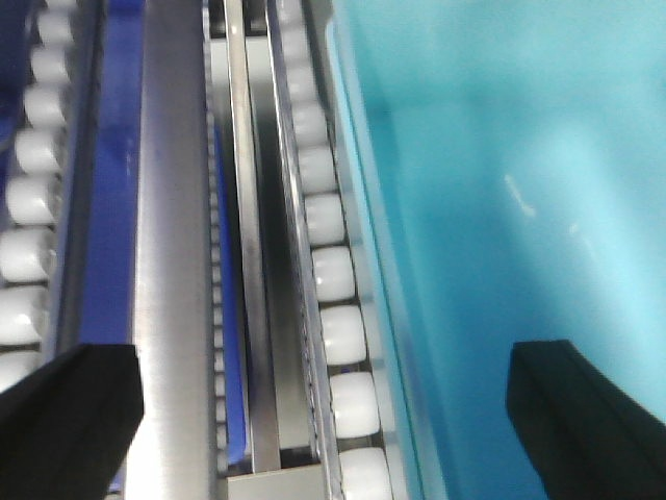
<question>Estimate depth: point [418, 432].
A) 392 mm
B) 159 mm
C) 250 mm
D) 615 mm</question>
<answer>B)</answer>
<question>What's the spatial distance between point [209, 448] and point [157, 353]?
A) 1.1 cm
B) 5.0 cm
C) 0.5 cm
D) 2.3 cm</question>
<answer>B)</answer>
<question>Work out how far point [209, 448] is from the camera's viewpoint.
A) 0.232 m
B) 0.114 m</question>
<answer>A)</answer>
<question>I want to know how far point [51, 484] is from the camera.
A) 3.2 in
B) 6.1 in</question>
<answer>A)</answer>
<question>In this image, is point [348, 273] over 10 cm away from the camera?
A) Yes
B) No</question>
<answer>A)</answer>
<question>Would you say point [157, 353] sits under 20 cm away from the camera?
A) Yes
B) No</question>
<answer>B)</answer>
